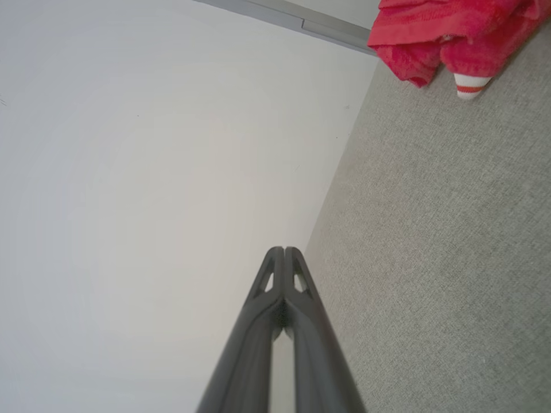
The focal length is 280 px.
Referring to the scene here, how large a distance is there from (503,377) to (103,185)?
0.60 meters

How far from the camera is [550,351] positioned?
0.381 feet

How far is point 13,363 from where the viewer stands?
633 millimetres

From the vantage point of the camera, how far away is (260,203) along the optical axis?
57.2 centimetres

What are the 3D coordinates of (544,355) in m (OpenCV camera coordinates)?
(0.120, 0.067, 0.117)

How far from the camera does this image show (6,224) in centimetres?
52.5

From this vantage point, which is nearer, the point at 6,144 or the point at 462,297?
the point at 462,297

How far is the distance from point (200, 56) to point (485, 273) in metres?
0.50

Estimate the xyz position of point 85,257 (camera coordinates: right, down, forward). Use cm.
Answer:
(-38.3, 10.4, 57.1)

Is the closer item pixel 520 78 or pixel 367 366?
pixel 520 78

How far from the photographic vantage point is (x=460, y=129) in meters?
0.18

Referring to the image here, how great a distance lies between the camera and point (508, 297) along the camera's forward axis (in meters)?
0.14

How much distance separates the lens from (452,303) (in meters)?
0.17

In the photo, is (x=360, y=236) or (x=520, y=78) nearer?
(x=520, y=78)

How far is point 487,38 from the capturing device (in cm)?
14.7

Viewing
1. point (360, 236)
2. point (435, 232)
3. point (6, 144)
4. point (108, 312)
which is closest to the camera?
point (435, 232)

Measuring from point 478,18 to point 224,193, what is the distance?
471mm

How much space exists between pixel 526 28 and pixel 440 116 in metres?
0.07

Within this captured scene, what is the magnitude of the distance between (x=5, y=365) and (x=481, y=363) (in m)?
0.92

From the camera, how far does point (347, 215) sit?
1.079 ft

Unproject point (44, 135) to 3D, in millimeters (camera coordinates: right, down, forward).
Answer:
(-400, -124, 486)

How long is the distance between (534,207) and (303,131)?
43.7 cm

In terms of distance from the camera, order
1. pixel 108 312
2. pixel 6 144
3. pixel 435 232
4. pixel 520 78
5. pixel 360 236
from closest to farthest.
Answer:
pixel 520 78 → pixel 435 232 → pixel 360 236 → pixel 6 144 → pixel 108 312
